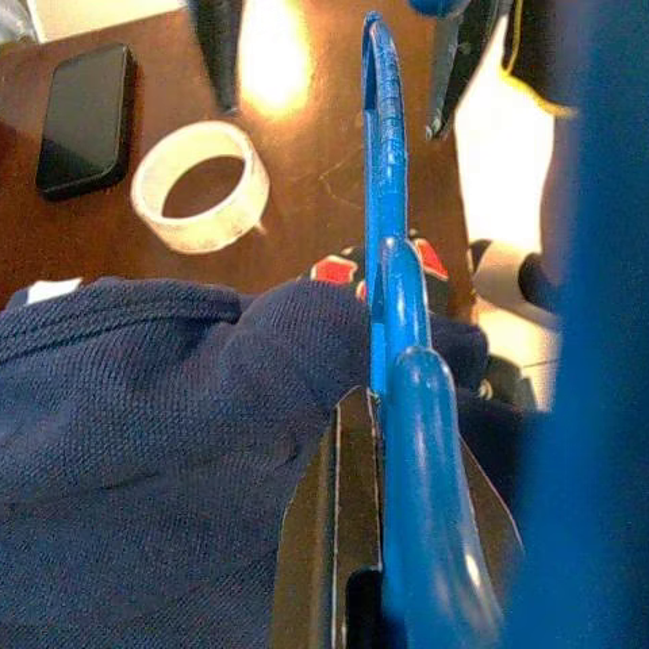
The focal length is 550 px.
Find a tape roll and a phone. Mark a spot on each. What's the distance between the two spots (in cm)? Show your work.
Tape roll: at (208, 230), depth ≈ 34.4 cm
Phone: at (88, 115), depth ≈ 44.1 cm
Difference across the image ≈ 16.2 cm
Depth difference = 44.1 - 34.4 = 9.7 cm
Straight-line distance = sqrt(difference across the image^2 + depth difference^2) = sqrt(16.2^2 + 9.7^2) = 18.9 cm
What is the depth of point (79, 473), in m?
0.104
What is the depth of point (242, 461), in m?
0.110
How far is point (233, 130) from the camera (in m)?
0.364
